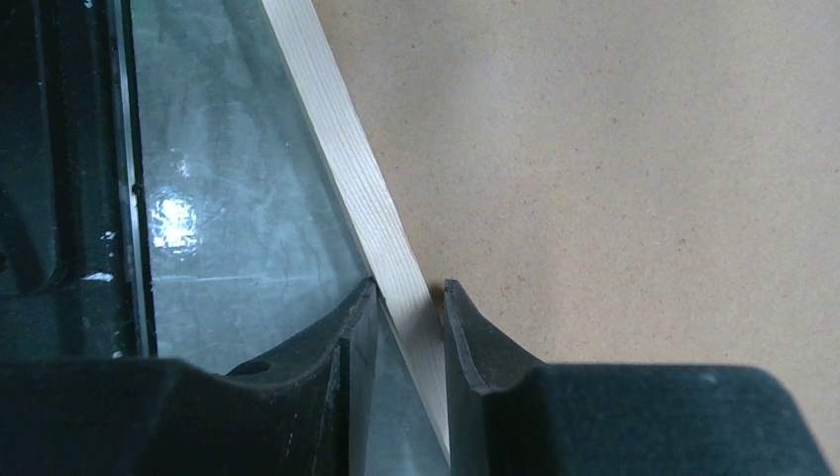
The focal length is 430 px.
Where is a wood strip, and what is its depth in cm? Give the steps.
Location: (354, 173)
Edge pixels: (352, 231), (396, 213)
Apparent span = √((396 - 352)² + (231 - 213)²) = 48 px
Physical span ≈ 1.6 cm
Distance from the camera = focal length × physical span / apparent span = 430 × 1.6 / 48 = 14.3 cm
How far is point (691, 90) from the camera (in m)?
0.19
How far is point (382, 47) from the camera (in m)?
0.16
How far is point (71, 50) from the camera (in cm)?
13.1
